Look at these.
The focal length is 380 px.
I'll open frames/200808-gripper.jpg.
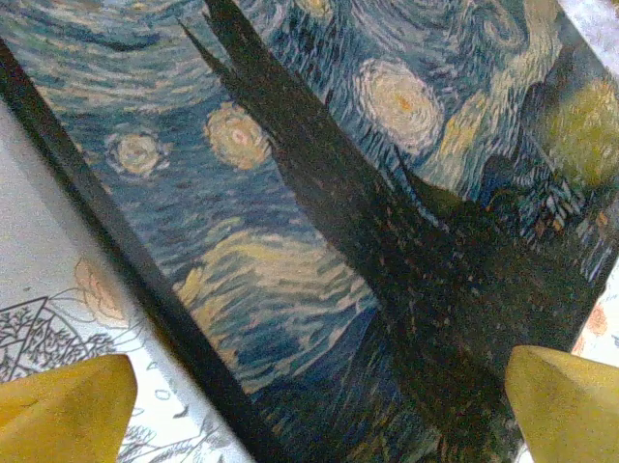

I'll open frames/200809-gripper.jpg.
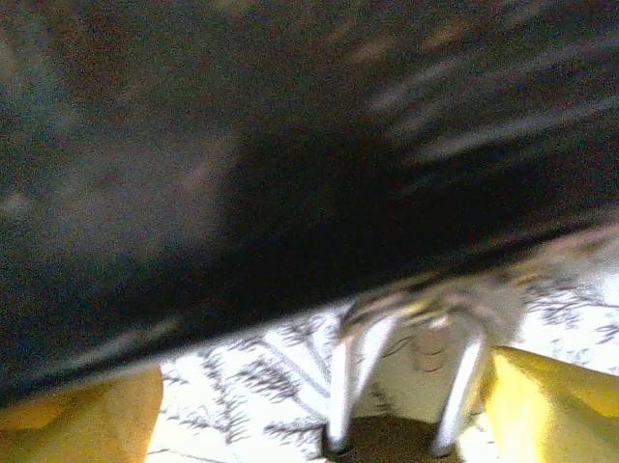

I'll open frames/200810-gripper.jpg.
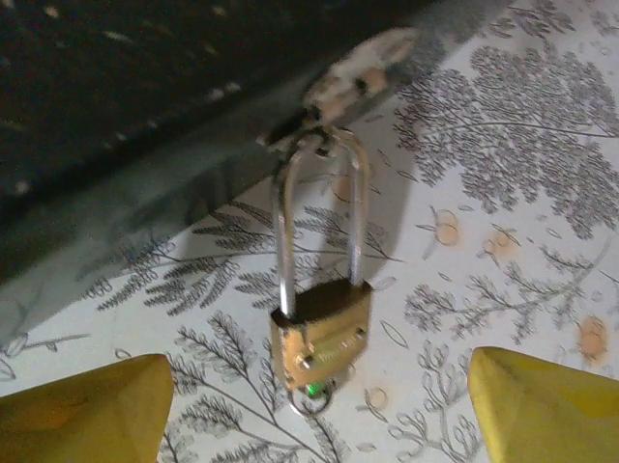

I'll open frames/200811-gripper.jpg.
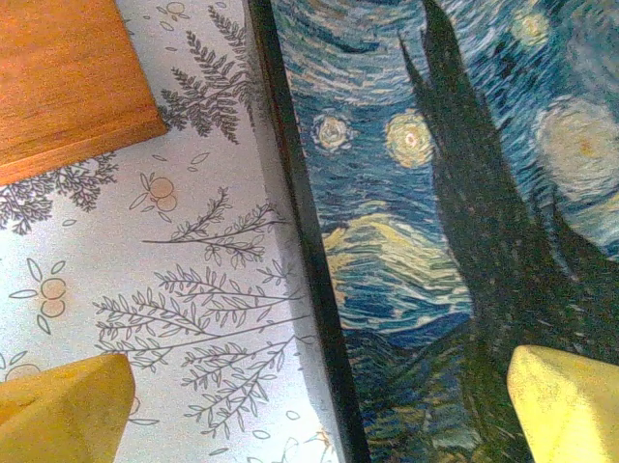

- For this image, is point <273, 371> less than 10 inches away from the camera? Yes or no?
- Yes
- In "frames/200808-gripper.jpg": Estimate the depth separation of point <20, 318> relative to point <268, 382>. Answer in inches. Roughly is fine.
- 2 inches
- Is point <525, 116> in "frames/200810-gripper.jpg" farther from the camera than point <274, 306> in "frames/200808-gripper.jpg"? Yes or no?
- Yes
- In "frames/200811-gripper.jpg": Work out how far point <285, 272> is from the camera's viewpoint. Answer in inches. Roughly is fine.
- 7 inches
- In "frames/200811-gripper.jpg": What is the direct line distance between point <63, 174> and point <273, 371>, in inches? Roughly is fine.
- 5 inches
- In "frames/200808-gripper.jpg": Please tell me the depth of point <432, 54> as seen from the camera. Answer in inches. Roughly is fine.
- 5 inches
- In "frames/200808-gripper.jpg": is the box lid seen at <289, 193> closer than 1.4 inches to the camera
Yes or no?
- No
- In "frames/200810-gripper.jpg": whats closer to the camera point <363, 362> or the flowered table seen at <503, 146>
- Point <363, 362>
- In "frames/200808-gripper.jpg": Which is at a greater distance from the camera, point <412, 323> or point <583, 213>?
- Point <583, 213>
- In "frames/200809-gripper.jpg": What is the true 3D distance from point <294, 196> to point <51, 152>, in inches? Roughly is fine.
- 3 inches
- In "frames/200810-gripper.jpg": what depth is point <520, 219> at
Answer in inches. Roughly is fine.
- 7 inches
